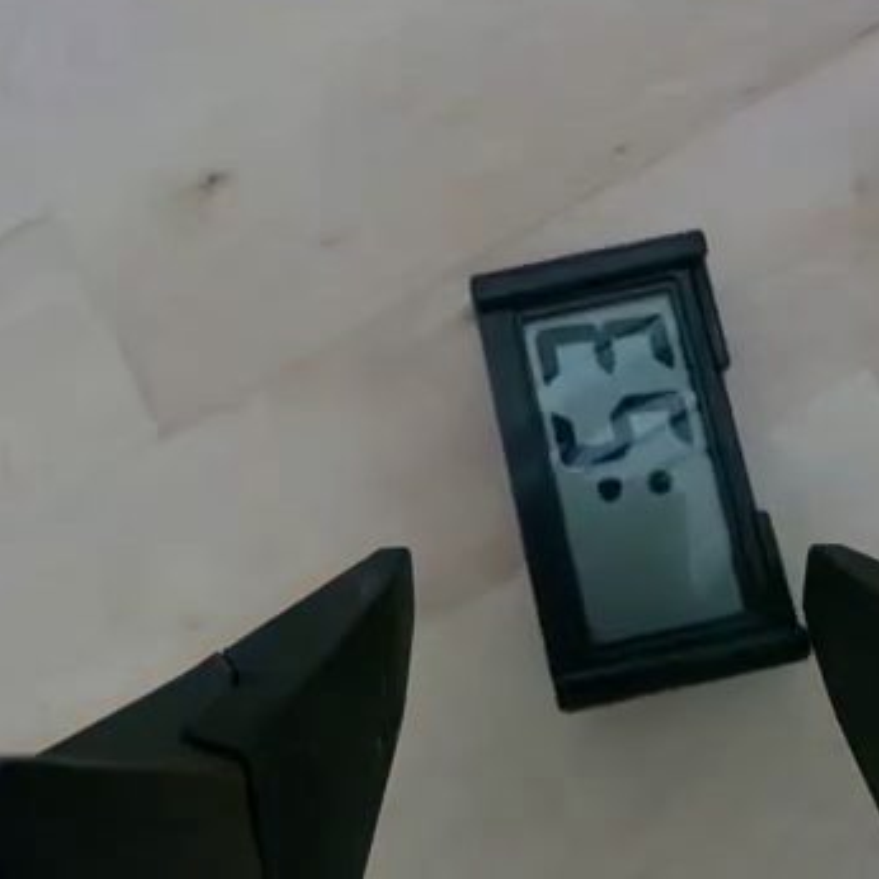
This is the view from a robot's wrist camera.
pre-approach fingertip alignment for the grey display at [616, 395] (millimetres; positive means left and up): -2, +20
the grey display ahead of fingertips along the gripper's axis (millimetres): 17
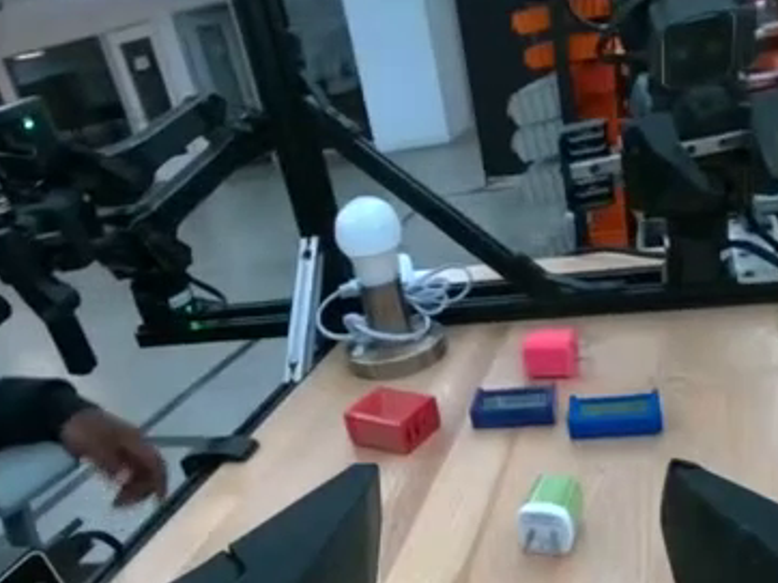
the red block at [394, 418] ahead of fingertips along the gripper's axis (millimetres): 360
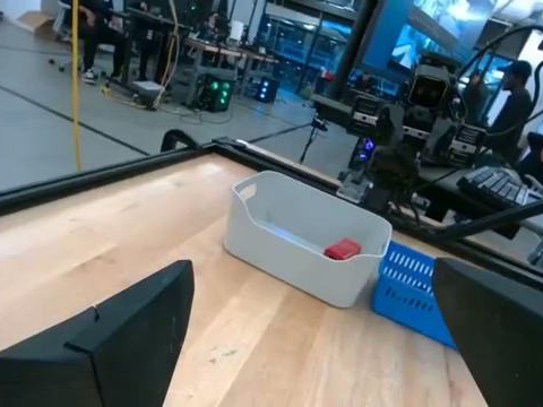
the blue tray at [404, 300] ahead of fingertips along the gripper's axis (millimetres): 258
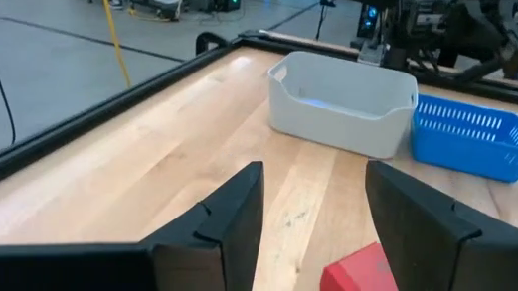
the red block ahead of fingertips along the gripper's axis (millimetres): 87
